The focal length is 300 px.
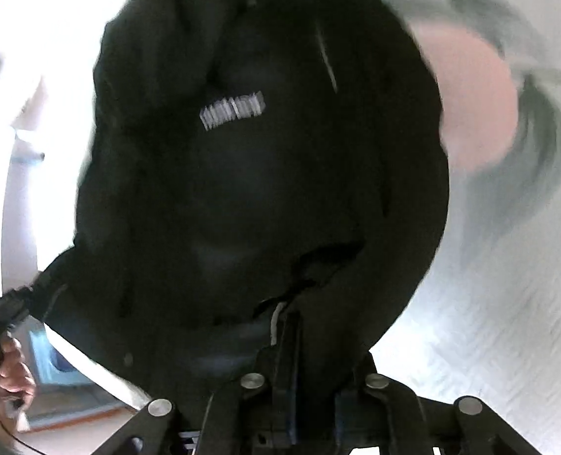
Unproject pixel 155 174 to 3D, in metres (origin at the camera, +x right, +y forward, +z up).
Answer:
(-0.108, 0.246, 0.046)

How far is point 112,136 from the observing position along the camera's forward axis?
0.264 m

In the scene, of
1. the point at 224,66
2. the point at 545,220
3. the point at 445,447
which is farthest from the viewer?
the point at 224,66

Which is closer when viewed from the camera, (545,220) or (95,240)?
(545,220)

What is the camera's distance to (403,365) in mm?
180

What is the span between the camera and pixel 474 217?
0.165 meters

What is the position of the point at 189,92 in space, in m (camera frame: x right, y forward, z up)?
(-0.080, 0.235, 0.115)

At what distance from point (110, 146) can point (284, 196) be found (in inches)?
8.06

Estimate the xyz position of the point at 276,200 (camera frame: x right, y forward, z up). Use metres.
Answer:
(-0.002, 0.182, 0.016)

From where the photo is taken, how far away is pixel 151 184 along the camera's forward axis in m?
0.246

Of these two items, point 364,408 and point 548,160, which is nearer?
point 364,408

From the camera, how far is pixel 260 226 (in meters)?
0.186

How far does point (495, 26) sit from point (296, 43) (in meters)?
0.161

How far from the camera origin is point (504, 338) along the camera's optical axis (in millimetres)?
144

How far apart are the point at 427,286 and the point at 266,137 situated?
5.59 inches

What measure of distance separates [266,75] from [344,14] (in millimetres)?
69

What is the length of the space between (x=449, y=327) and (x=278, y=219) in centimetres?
13.0

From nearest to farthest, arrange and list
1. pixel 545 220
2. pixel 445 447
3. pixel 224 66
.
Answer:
pixel 445 447 < pixel 545 220 < pixel 224 66

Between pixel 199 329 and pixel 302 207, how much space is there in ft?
0.361

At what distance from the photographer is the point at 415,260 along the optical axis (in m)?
0.122

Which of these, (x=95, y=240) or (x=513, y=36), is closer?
(x=513, y=36)

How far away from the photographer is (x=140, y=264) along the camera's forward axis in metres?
0.237

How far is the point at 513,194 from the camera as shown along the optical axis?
0.151m
